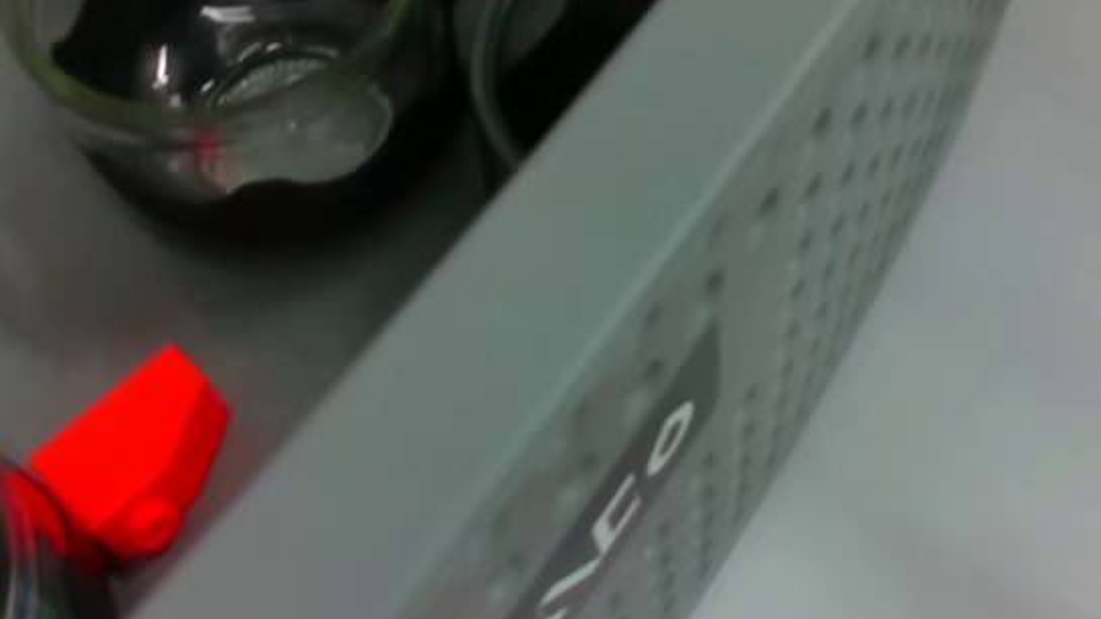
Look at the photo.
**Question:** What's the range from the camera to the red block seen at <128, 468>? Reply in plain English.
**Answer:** The depth of the red block seen at <128, 468> is 20.8 centimetres.

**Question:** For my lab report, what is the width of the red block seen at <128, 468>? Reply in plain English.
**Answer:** For the red block seen at <128, 468>, the width is 3.3 centimetres.

